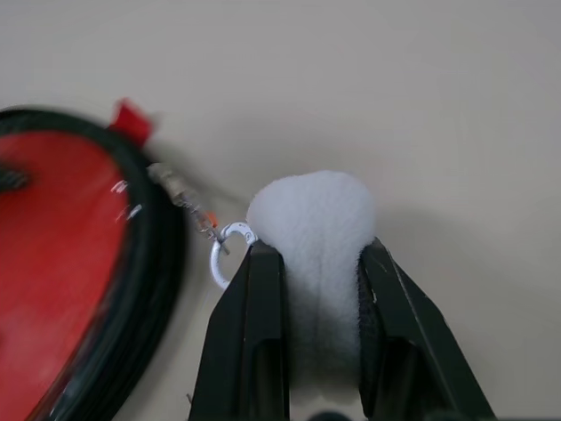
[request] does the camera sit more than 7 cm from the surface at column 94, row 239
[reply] Yes.
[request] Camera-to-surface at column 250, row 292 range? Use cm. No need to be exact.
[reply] About 7 cm.
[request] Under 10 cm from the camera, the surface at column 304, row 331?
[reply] Yes.
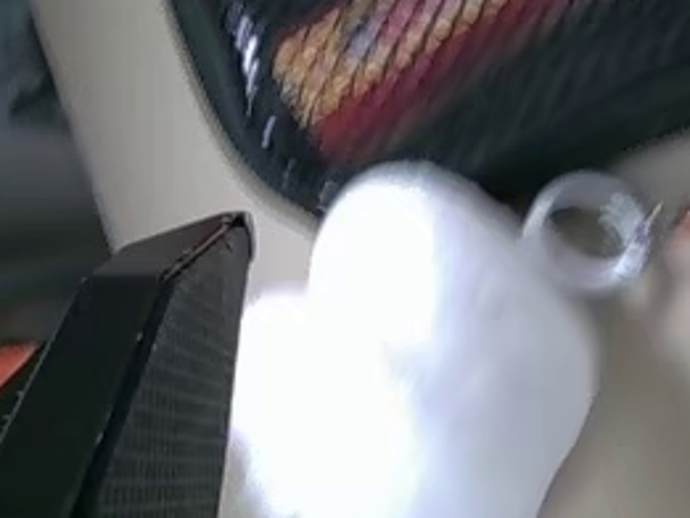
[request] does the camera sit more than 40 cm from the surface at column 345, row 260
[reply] No.
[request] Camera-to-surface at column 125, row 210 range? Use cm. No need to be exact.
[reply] About 24 cm.
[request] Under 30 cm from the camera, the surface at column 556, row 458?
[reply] Yes.
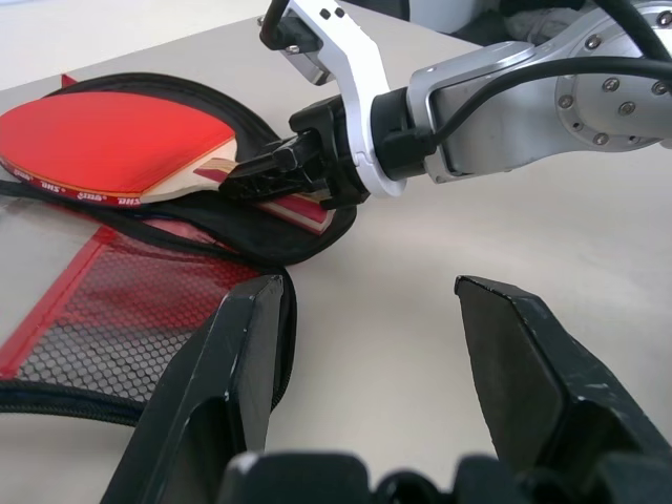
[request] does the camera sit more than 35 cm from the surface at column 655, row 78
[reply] No.
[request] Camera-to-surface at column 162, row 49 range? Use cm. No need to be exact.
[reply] About 47 cm.
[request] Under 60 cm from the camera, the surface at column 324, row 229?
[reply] Yes.
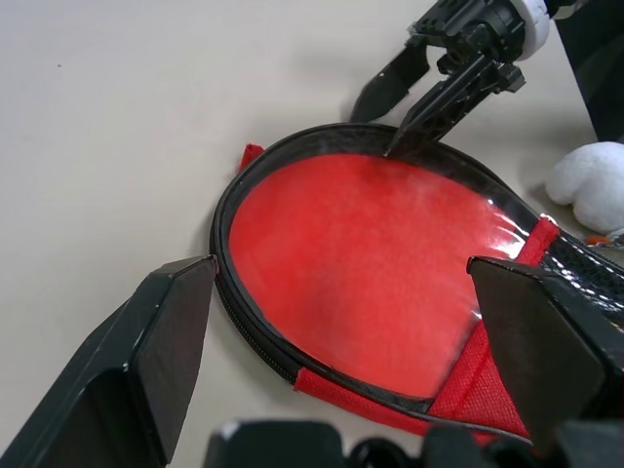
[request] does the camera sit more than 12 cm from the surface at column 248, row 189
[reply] Yes.
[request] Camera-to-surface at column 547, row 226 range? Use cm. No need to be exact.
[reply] About 24 cm.
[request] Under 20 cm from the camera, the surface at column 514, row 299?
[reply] Yes.
